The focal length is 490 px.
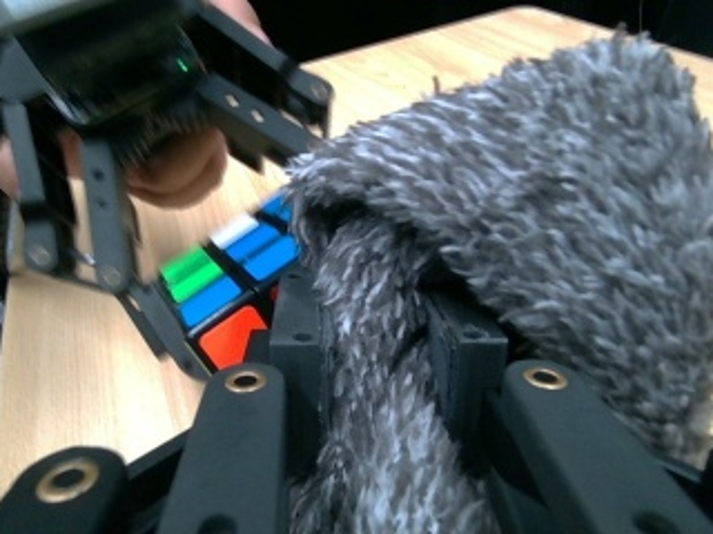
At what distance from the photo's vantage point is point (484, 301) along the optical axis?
80mm

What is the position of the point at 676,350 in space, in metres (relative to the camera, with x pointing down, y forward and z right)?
(0.013, 0.079, 0.050)

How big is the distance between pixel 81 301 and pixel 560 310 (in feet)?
0.914

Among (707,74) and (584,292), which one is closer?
(584,292)

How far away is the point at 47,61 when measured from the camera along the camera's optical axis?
0.118 m

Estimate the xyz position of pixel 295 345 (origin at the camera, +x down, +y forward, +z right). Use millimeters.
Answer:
(12, 71, -9)

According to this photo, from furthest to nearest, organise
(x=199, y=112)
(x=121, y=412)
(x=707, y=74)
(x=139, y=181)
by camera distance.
1. (x=707, y=74)
2. (x=121, y=412)
3. (x=139, y=181)
4. (x=199, y=112)

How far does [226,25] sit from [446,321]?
0.135 meters

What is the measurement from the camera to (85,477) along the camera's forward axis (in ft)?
0.178

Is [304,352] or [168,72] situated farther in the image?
[168,72]

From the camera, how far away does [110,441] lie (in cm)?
21.0

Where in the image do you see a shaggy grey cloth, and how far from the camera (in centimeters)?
(547, 212), 7.9 centimeters

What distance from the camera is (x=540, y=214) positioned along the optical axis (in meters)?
0.079

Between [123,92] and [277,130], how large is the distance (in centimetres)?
4.9

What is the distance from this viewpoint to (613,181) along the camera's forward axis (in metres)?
0.080

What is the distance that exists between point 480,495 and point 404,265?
38 mm

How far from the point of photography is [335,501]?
75 mm

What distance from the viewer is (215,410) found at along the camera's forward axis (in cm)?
6.1
